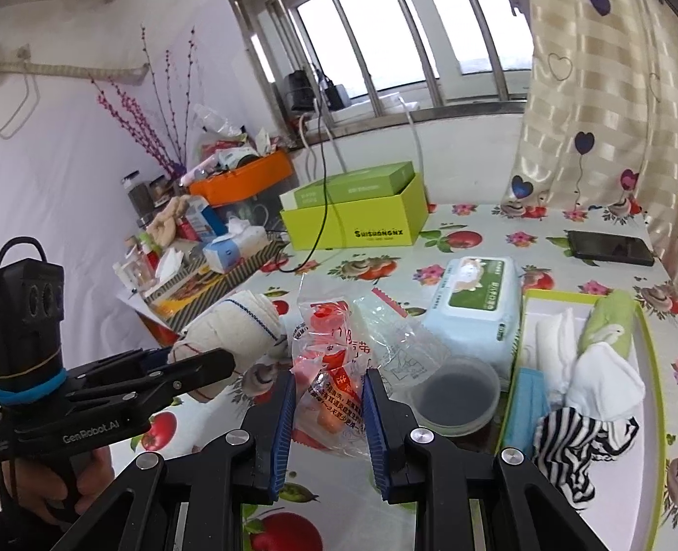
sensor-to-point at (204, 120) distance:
70cm
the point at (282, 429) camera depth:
8cm
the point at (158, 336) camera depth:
106cm
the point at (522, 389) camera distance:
20cm
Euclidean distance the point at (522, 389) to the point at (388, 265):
32cm
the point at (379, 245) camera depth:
56cm
